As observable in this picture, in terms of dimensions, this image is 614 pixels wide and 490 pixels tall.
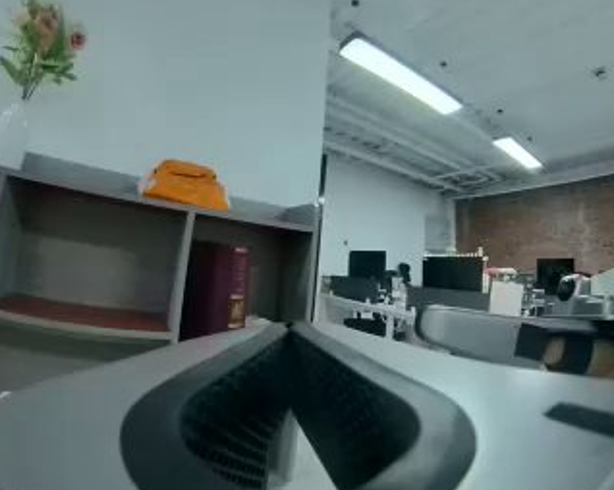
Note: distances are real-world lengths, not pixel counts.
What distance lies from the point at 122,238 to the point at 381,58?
175.1 cm

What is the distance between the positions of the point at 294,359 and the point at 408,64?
2.038m

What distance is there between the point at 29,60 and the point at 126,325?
1.578 ft

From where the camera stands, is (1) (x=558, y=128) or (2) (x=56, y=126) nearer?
(2) (x=56, y=126)

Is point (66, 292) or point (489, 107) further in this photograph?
point (489, 107)

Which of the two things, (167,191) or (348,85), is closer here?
(167,191)

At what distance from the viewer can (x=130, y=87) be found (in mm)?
507

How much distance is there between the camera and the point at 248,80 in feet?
2.145

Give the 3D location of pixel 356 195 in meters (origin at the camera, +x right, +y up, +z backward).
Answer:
(0.629, 0.610, -3.632)

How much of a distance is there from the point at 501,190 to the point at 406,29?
10.708 feet

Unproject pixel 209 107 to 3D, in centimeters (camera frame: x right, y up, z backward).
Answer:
(-23.1, 31.8, -60.6)

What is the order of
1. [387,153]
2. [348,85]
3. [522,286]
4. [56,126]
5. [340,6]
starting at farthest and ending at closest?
1. [387,153]
2. [348,85]
3. [522,286]
4. [340,6]
5. [56,126]

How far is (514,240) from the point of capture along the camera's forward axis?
12.719 feet

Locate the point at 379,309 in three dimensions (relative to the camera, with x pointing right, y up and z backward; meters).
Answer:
(0.633, -0.580, -2.592)

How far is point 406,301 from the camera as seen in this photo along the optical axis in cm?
253.5

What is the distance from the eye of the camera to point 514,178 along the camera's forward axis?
3.858m

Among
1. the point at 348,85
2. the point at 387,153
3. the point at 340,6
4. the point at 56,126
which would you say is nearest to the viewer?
the point at 56,126

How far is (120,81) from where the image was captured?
493 mm

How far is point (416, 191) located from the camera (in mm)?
4181

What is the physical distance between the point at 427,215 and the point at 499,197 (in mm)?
1193

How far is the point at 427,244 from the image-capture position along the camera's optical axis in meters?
4.251

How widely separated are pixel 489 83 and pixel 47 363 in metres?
3.253

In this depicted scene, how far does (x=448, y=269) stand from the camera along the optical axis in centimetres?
233.3
